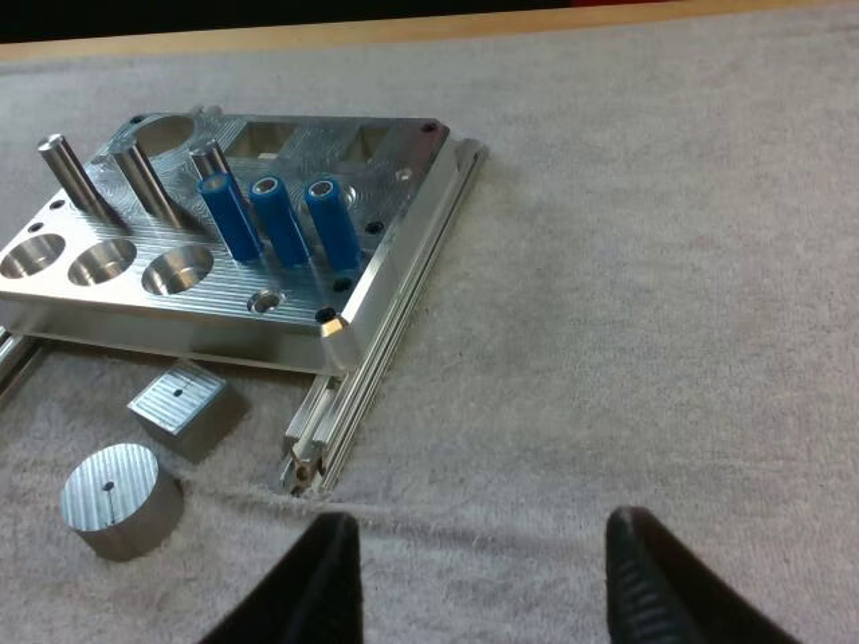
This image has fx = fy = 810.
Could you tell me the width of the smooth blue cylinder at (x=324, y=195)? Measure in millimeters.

18

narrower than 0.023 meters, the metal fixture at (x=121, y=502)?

no

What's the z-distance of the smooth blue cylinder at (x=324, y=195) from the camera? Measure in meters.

0.397

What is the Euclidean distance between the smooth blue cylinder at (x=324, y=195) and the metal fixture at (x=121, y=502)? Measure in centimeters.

17.4

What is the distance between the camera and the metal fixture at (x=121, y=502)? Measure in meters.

0.386

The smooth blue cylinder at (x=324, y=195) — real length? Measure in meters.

0.048

